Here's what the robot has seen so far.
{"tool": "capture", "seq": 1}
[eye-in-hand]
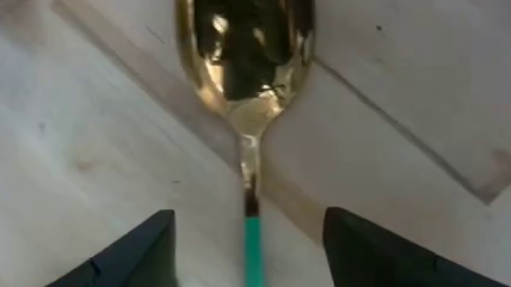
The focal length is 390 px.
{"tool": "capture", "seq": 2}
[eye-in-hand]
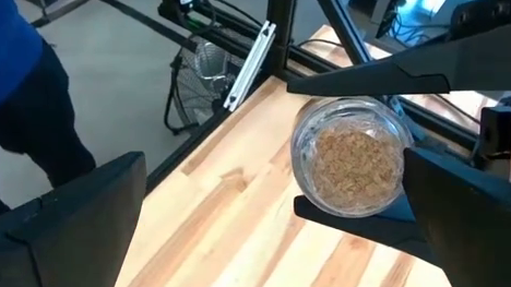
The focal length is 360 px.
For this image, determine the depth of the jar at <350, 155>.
Maybe 11.0 centimetres.
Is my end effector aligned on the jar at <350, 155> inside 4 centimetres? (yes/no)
Yes
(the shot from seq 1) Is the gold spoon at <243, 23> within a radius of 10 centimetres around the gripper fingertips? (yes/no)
Yes
